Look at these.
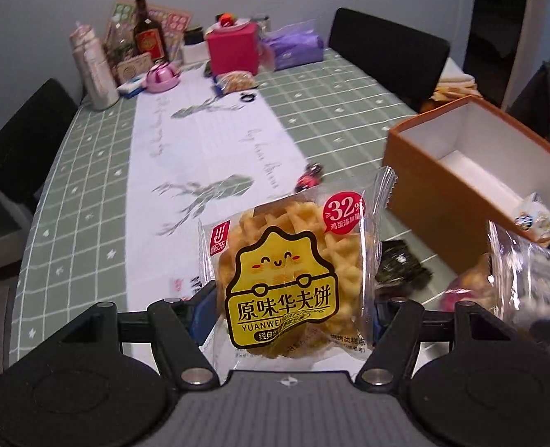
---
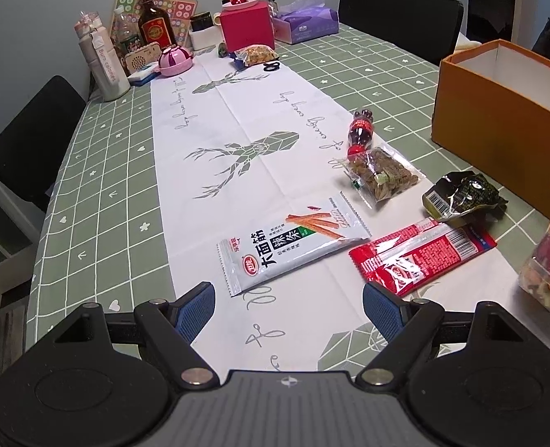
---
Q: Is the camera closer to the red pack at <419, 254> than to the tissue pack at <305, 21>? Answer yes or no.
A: yes
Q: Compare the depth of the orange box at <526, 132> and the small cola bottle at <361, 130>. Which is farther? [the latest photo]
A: the small cola bottle
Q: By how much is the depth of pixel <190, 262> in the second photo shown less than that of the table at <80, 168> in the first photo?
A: 235mm
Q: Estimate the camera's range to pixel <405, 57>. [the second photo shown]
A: 545mm
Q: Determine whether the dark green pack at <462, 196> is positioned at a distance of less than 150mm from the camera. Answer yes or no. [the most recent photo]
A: no
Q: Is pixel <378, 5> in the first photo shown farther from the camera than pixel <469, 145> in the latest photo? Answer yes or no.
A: yes
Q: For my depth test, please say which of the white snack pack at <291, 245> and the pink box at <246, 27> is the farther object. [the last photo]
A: the pink box
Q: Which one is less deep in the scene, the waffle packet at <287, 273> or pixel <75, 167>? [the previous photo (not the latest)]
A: the waffle packet at <287, 273>
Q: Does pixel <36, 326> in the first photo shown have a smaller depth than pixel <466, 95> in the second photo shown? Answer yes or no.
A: no
